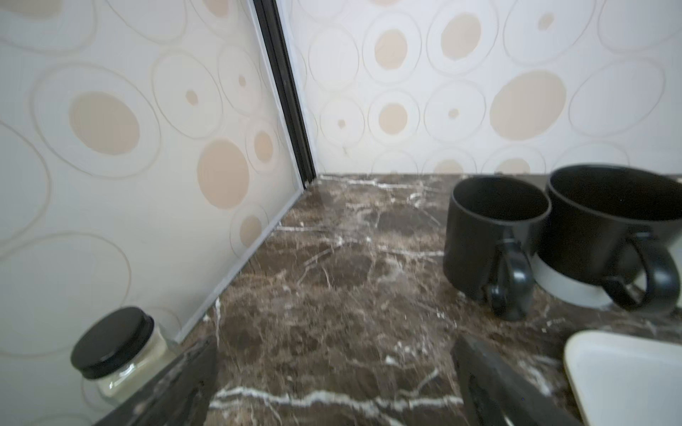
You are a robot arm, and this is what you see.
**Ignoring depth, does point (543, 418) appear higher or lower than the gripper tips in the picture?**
lower

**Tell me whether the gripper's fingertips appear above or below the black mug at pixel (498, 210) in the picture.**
below

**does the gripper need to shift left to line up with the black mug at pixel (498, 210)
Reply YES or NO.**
NO

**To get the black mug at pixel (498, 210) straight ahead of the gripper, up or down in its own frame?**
down

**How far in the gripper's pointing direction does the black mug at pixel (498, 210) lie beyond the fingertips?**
18 centimeters

